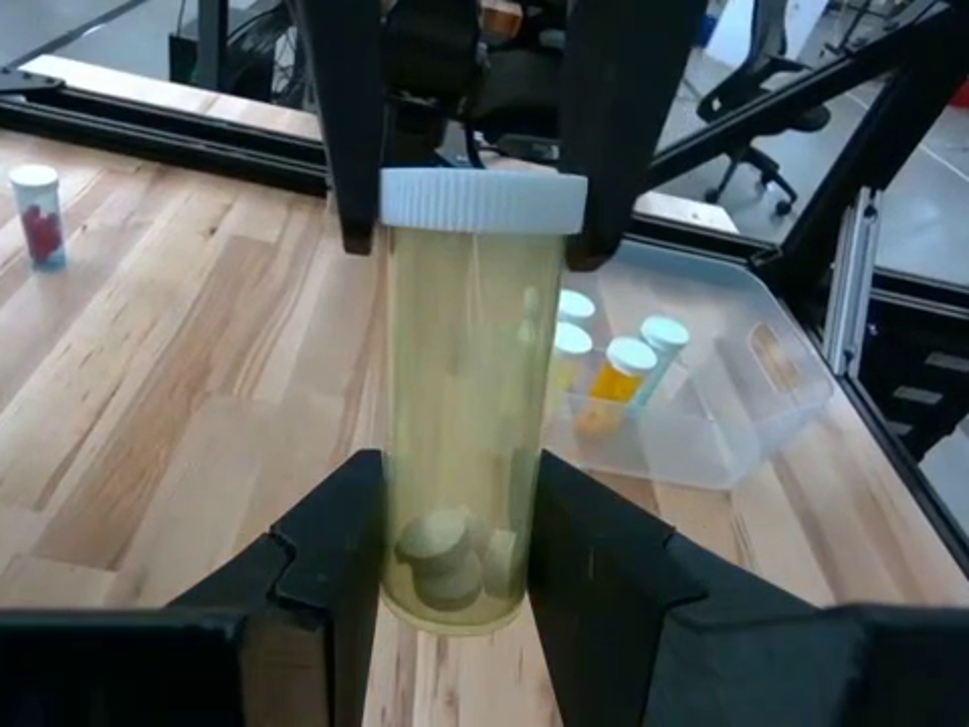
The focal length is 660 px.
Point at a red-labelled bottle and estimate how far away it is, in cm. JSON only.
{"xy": [37, 213], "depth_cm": 40.0}
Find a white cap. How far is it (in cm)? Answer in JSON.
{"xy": [485, 198], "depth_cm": 7.6}
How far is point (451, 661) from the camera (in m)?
0.279
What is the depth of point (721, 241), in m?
0.616
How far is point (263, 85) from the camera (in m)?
2.053
